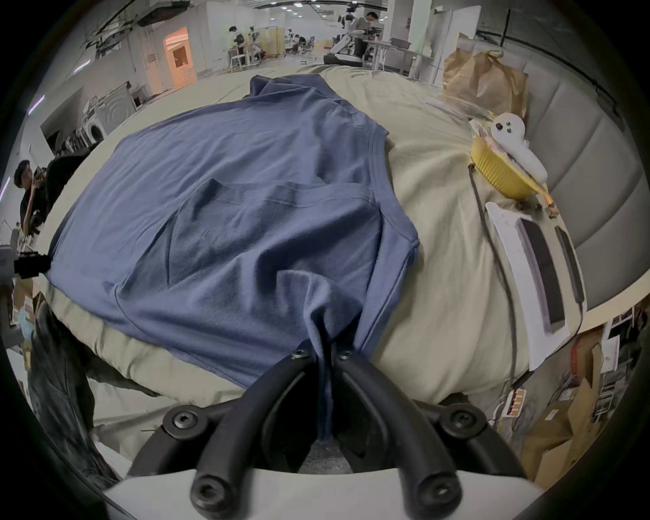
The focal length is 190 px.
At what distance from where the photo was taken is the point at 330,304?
0.336ft

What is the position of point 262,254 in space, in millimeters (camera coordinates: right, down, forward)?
(-41, -4, 121)

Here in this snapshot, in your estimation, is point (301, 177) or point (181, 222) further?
point (301, 177)

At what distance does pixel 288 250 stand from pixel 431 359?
0.129 meters

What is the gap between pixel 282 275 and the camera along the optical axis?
0.402ft

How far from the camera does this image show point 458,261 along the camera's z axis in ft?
0.486

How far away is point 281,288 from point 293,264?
2.0cm

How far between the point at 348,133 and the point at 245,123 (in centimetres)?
17.3

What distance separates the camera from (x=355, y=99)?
1.021 ft

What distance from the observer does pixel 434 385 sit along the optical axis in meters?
0.105

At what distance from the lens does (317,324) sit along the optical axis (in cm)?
10.3

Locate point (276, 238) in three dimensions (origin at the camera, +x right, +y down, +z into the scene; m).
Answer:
(-0.034, -0.015, 0.129)

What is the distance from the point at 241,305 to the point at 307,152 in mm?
177

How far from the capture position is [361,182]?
0.177 m

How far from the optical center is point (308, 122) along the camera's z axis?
0.233m

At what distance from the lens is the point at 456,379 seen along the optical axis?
0.105m

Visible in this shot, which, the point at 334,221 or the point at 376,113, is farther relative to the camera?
the point at 376,113

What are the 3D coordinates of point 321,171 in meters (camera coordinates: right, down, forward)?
(-0.004, -0.089, 0.179)

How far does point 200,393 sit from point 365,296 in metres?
0.135

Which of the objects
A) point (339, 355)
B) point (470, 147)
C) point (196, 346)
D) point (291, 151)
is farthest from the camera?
point (470, 147)

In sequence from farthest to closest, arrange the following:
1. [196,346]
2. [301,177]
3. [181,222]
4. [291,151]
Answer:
[291,151] > [301,177] > [181,222] > [196,346]

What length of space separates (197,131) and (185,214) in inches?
9.12

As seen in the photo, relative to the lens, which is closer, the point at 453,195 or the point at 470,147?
the point at 453,195
